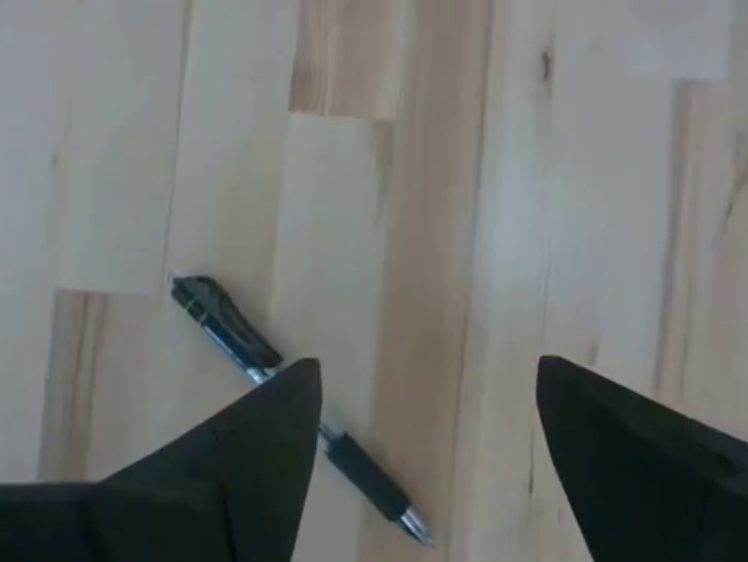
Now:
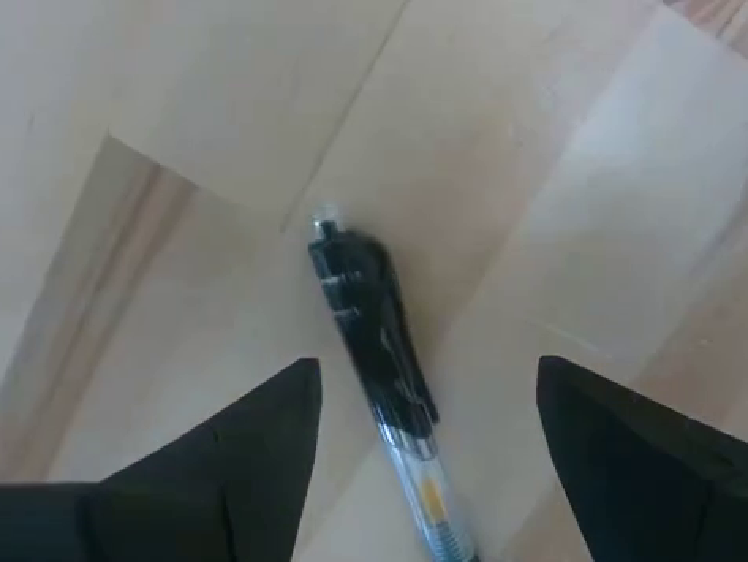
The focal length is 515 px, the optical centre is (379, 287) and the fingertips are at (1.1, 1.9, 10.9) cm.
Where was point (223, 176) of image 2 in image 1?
[121, 283]
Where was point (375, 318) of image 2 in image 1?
[222, 315]
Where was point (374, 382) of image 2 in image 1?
[236, 348]
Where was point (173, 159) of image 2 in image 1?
[92, 284]
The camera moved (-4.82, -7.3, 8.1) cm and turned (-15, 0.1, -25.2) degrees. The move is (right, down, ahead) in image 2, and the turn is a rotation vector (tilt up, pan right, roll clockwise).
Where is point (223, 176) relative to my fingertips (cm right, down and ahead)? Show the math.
Same point in image 1: (121, 283)
Lens distortion: small
With the camera's turn undone = (121, 283) rotated by (15, -0.1, 25.2) degrees = (161, 29)
Disparity in y = 29 - 176 = -147 px
Pixels from centre = 29 - 287 = -258 px
Depth = (focal length * move down - pixels from centre * move ahead) / disparity = (515 * (-7.3) - (-258) * 8.1) / (-147) = (-3759.5 - (-2089.8)) / (-147) = -1669.7 / (-147) = 11.4 cm
Right of the camera = (x - centre x) * depth / focal length = (223 - 379) * 11.4 / 515 = -3.5 cm
Down from the camera = (y - centre y) * depth / focal length = (176 - 287) * 11.4 / 515 = -2.5 cm
From the fingertips = (right, down, depth) - fingertips = (-3.5, -2.5, 11.4) - (1.1, 1.9, 10.9) = (-4.6, -4.4, 0.5) cm
Between the fingers? no
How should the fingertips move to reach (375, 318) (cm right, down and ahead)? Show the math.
Same point in image 1: (222, 315)
Lens distortion: small
With the camera's turn undone = (222, 315) rotated by (15, -0.1, 25.2) degrees = (248, 109)
Disparity in y = 109 - 318 = -209 px
Pixels from centre = 109 - 287 = -178 px
Depth = (focal length * move down - pixels from centre * move ahead) / disparity = (515 * (-7.3) - (-178) * 8.1) / (-209) = (-3759.5 - (-1441.8)) / (-209) = -2317.7 / (-209) = 11.1 cm
Right of the camera = (x - centre x) * depth / focal length = (375 - 379) * 11.1 / 515 = -0.1 cm
Down from the camera = (y - centre y) * depth / focal length = (318 - 287) * 11.1 / 515 = 0.7 cm
From the fingertips = (right, down, depth) - fingertips = (-0.1, 0.7, 11.1) - (1.1, 1.9, 10.9) = (-1.2, -1.2, 0.2) cm
Between the fingers? maybe
